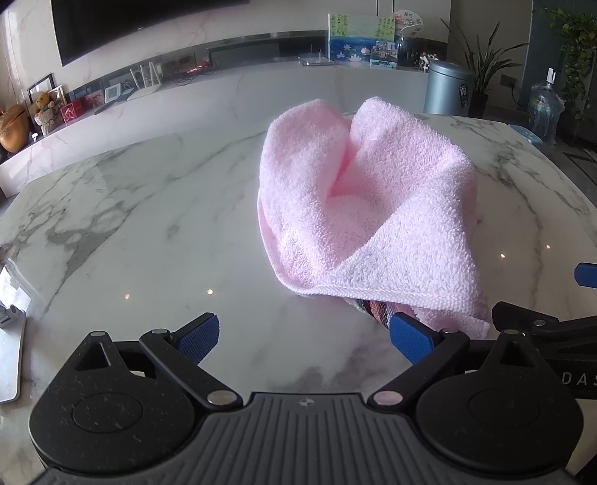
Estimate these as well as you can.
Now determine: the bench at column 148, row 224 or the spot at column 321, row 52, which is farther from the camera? The spot at column 321, row 52
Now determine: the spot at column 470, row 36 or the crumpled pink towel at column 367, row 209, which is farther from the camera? The spot at column 470, row 36
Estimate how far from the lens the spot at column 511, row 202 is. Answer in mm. Around 271 mm
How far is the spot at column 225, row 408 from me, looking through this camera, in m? Around 0.057 m
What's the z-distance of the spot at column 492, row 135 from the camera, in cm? Around 41.0 cm
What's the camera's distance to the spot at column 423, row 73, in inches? Around 46.7 in
